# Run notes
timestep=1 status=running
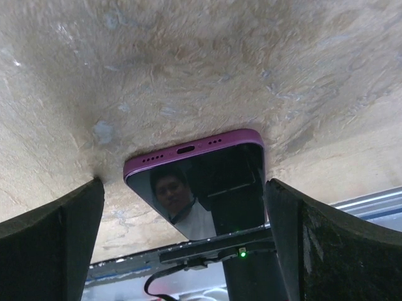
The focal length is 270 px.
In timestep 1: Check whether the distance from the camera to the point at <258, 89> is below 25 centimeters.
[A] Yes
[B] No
A
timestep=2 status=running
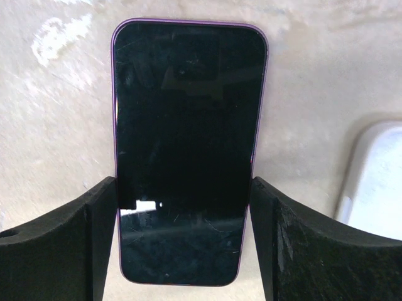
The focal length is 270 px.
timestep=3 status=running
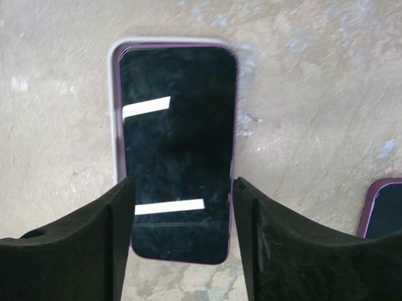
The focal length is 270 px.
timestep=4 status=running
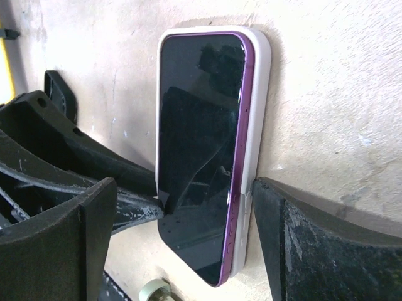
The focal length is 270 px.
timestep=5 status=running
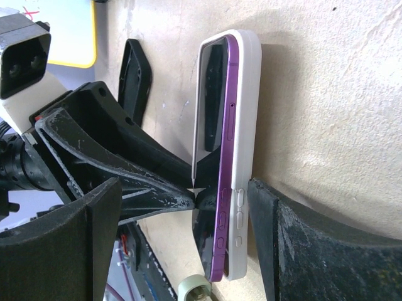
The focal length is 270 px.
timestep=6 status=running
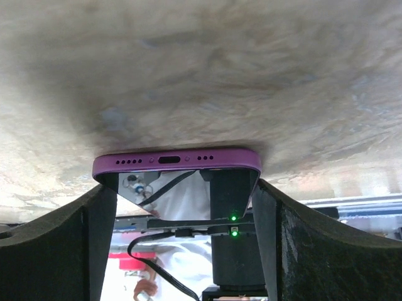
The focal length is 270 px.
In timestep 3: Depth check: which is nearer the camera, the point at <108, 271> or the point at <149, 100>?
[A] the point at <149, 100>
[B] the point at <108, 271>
B
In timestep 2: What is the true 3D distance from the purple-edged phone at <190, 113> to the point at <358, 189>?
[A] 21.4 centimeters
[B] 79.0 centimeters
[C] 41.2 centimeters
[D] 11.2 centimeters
D
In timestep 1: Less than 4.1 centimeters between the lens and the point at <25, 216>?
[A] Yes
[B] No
B
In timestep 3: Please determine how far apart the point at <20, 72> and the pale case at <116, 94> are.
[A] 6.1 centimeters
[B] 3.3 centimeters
A
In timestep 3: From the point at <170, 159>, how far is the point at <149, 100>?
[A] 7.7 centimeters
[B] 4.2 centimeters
B
